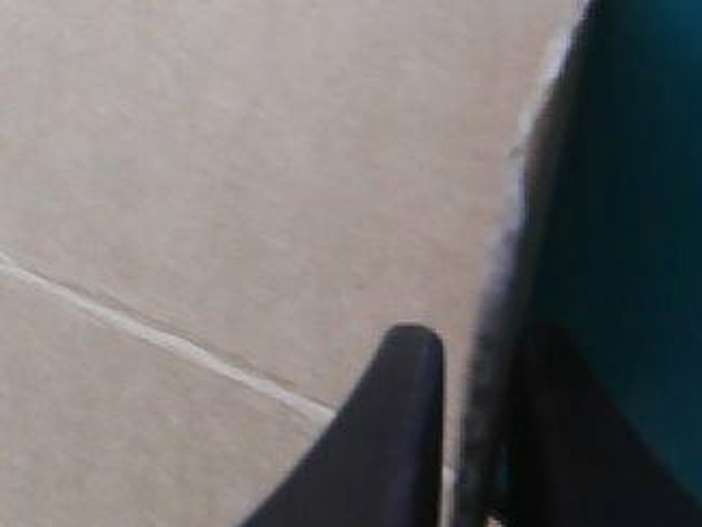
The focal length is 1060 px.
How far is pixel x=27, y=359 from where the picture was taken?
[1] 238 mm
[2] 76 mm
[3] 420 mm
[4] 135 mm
[1] 238 mm

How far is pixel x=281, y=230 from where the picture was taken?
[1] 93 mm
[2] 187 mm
[2] 187 mm

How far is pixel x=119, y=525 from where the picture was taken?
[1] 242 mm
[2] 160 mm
[1] 242 mm

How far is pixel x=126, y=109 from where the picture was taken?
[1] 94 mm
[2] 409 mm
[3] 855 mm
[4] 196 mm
[4] 196 mm

